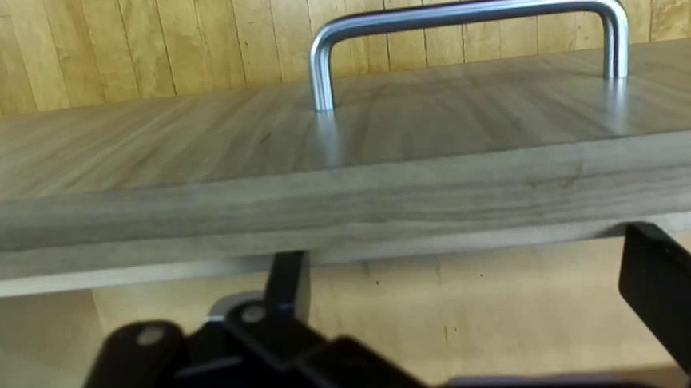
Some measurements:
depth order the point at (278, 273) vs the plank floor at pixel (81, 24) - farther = plank floor at pixel (81, 24)
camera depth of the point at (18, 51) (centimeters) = 92.3
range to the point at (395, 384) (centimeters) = 8.6
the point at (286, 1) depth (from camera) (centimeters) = 88.2
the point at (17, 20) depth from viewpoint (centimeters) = 90.7
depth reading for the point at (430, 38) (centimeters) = 89.2
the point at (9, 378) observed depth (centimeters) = 20.7
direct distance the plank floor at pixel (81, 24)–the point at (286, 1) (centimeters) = 32.0
